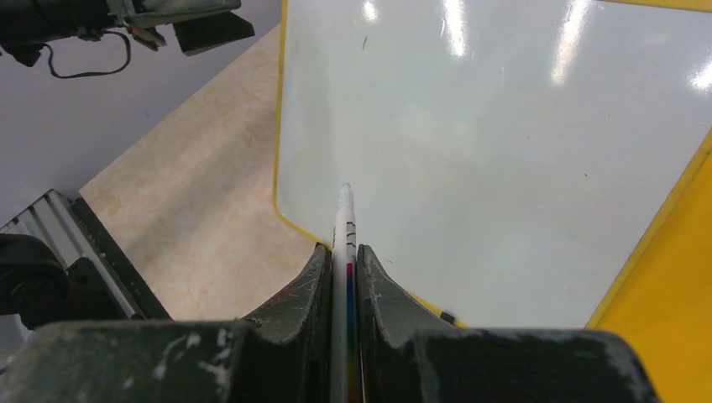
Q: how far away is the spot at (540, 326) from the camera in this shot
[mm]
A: 324 mm
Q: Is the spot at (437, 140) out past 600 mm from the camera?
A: no
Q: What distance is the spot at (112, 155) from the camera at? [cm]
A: 69.8 cm
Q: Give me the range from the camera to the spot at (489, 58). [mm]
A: 270 mm
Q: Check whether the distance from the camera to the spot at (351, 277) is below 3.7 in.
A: no
